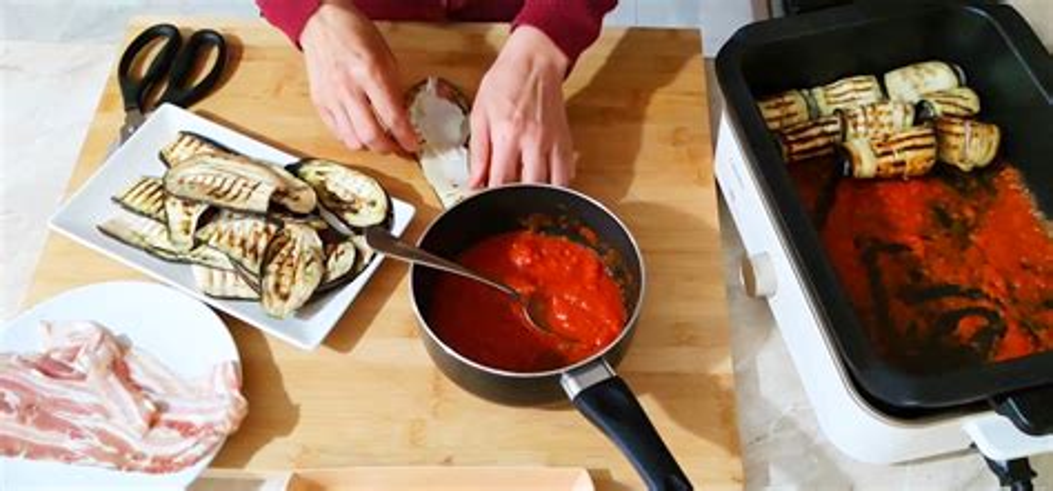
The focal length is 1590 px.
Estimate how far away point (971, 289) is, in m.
1.285
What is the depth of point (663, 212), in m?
1.364
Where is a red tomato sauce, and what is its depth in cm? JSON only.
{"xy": [536, 278], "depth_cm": 126.2}
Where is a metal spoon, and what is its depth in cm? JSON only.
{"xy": [454, 267], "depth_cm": 122.6}
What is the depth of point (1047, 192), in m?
1.327
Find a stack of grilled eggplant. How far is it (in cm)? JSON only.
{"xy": [252, 223], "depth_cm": 127.7}
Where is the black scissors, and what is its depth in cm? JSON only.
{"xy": [167, 72], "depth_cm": 143.3}
